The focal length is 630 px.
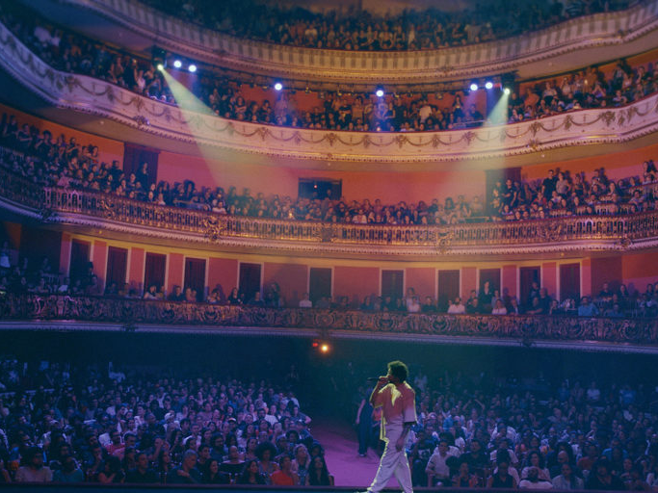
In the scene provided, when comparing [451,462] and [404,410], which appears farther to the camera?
[451,462]

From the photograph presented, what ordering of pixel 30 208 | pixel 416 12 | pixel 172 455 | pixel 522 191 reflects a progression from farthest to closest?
1. pixel 416 12
2. pixel 522 191
3. pixel 30 208
4. pixel 172 455

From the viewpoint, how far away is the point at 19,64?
16.6 m

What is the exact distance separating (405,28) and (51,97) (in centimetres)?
1445

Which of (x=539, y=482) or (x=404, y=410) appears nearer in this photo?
(x=404, y=410)

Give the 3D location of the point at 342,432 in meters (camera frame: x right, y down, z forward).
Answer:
(0.40, 5.58, 18.94)

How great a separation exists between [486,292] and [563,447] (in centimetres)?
1270

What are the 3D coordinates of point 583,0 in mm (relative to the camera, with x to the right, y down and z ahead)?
(9061, -8770, 22667)

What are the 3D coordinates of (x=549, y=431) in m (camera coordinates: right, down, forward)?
(4.74, 3.98, 13.65)

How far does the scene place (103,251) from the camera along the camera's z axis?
70.9 feet

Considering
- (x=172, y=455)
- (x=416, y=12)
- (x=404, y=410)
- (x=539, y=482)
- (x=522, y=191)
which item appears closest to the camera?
(x=404, y=410)

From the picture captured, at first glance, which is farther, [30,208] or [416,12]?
[416,12]

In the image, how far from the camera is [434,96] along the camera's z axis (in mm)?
26372

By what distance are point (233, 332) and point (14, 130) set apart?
9.20 meters

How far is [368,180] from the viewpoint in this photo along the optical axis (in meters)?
26.8

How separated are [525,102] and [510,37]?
2.64 m

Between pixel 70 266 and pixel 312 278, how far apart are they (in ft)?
30.7

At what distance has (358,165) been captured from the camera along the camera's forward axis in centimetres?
2571

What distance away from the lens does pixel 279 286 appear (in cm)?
2518

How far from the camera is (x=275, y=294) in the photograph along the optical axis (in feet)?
76.2

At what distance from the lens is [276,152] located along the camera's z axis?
24241 millimetres

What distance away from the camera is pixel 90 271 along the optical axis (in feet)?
65.4

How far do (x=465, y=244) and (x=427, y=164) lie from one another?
411 cm
